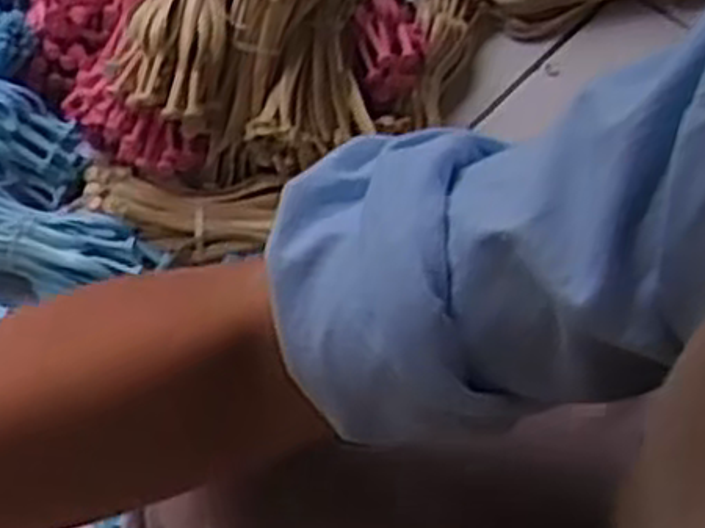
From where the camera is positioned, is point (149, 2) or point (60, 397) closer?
point (60, 397)

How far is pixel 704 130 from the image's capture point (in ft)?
0.819

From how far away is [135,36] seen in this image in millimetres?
814

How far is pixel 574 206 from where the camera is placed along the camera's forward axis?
0.897 ft

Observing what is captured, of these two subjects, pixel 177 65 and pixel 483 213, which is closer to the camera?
pixel 483 213

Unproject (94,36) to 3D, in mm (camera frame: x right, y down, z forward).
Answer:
(-193, -171, 880)

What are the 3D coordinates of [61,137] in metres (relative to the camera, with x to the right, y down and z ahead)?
(-0.214, -0.093, 0.863)

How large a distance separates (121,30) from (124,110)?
6.7 centimetres

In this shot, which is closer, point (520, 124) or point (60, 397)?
point (60, 397)

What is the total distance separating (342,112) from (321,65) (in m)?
0.038

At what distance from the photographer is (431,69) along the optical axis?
0.912 m

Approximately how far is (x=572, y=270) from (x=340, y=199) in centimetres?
7.5

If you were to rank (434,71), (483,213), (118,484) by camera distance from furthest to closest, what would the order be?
1. (434,71)
2. (118,484)
3. (483,213)

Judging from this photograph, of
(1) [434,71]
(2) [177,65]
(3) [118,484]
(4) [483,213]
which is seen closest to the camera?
(4) [483,213]

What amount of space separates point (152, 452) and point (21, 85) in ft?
1.929

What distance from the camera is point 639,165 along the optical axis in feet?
0.868

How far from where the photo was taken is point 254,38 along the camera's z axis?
0.799 meters

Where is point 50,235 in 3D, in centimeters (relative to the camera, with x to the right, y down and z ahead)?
(-20.8, -1.9, 80.9)

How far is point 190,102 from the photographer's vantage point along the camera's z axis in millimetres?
794

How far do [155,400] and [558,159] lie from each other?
0.130 metres

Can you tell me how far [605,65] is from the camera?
966 millimetres

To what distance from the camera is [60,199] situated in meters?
0.858

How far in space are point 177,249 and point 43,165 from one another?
11.7cm
